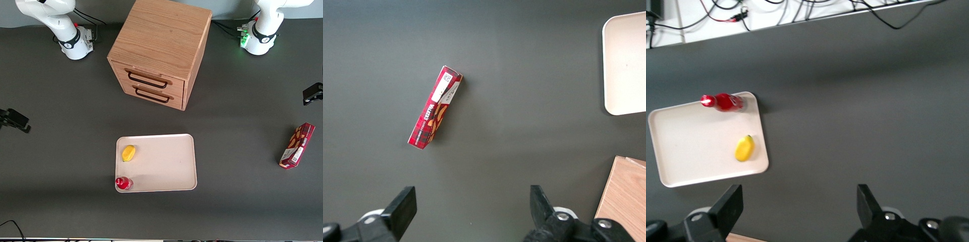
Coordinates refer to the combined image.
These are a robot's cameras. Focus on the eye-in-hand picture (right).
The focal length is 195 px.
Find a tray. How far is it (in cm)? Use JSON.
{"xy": [691, 147], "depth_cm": 64.8}
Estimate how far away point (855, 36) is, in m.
0.62
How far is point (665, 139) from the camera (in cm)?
65.2
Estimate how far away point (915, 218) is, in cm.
61.8
